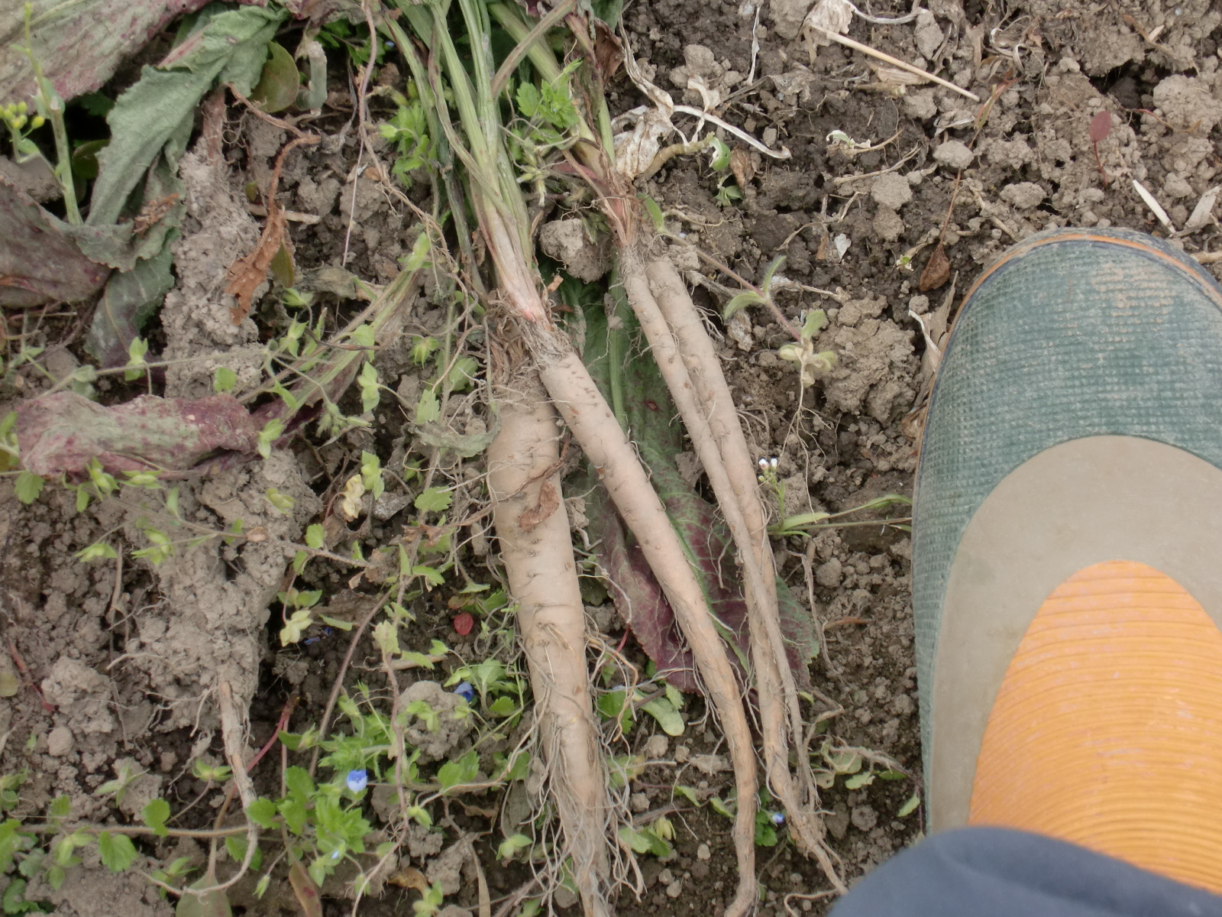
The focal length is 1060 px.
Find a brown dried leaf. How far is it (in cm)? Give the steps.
Location: (266, 244)
Endpoints: (235, 323), (301, 137)
Apparent span = √((301 - 235)² + (323 - 137)²) = 197 px
Actual span ≈ 6.3 cm
Depth = focal length · actual span / apparent span = 1060 · 6.3 / 197 = 33.9 cm
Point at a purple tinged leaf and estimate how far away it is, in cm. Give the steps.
Location: (130, 433)
Endpoints: (17, 435), (257, 428)
Apparent span = √((257 - 17)² + (435 - 428)²) = 240 px
Actual span ≈ 7.0 cm
Depth = focal length · actual span / apparent span = 1060 · 7.0 / 240 = 30.9 cm
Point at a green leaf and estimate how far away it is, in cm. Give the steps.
Location: (177, 99)
Endpoints: (87, 254), (258, 9)
Apparent span = √((258 - 87)² + (254 - 9)²) = 299 px
Actual span ≈ 9.4 cm
Depth = focal length · actual span / apparent span = 1060 · 9.4 / 299 = 33.3 cm
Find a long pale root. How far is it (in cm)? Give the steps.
Location: (742, 517)
Endpoints: (659, 258), (840, 889)
Apparent span = √((840 - 659)² + (889 - 258)²) = 656 px
Actual span ≈ 22.6 cm
Depth = focal length · actual span / apparent span = 1060 · 22.6 / 656 = 36.5 cm
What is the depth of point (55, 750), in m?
0.338
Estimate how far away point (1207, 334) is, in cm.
34.9
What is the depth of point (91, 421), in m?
0.306
